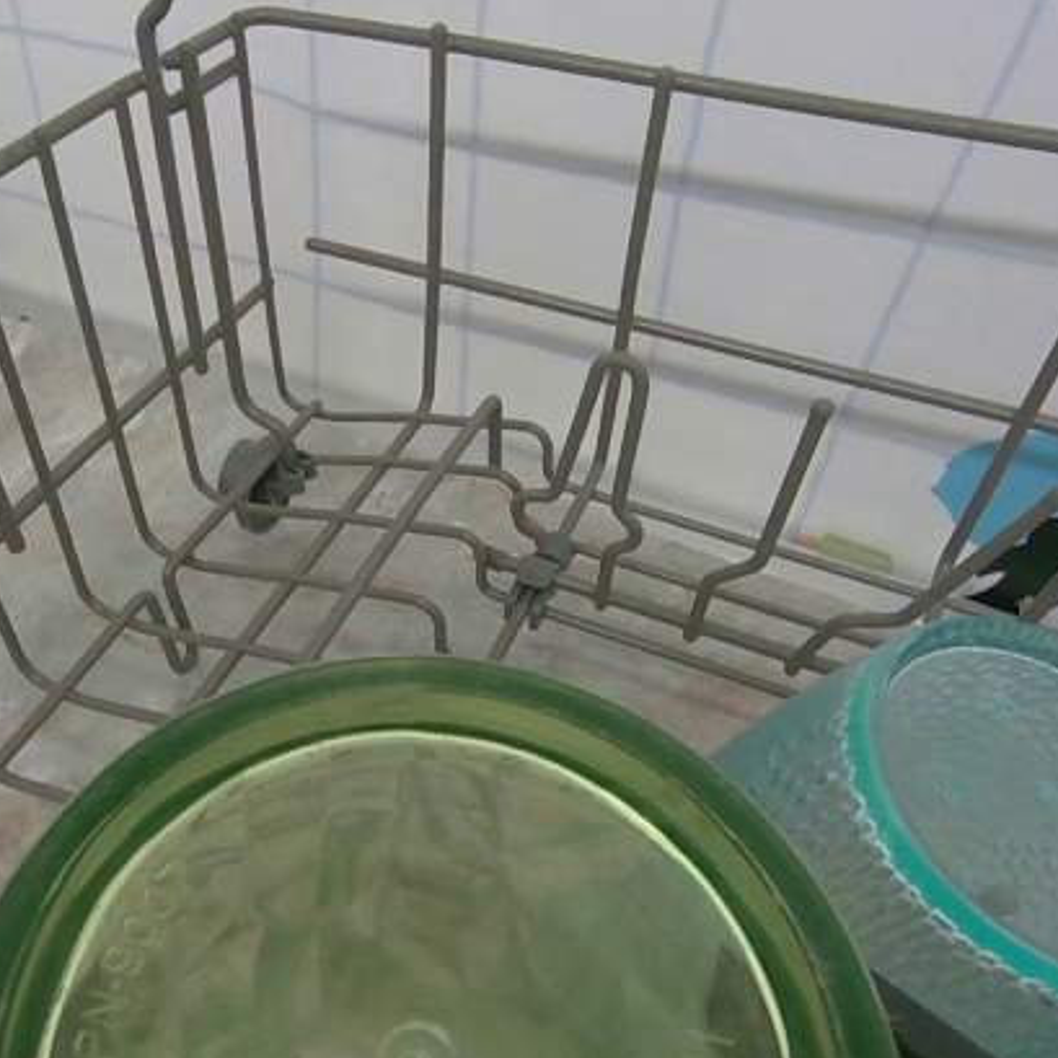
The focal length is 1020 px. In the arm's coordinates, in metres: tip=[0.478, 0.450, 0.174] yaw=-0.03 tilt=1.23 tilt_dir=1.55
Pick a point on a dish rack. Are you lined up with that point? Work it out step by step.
Dish rack: at (570, 518)
Where the gripper would land, going straight down: (404, 986)
Gap right in the image ≈ 0.052 m
Gap up in the image ≈ 0.209 m
Image right, in the arm's axes = (cos(yaw), sin(yaw)) = (cos(-0.03), sin(-0.03)) = (1.000, -0.030)
Image up, in the arm's axes = (-sin(yaw), cos(yaw)) = (0.030, 1.000)
Move = gap right × image right + gap up × image up = 0.052 × (1.000, -0.030) + 0.209 × (0.030, 1.000) = (0.058, 0.207) m
Goal = tip + move = (0.478, 0.450) + (0.058, 0.207) = (0.536, 0.657) m
Length of the move = √(0.058² + 0.207²) = 0.215 m
Lined up (within 0.02 m)? 0.215 ≥ 0.02, so no
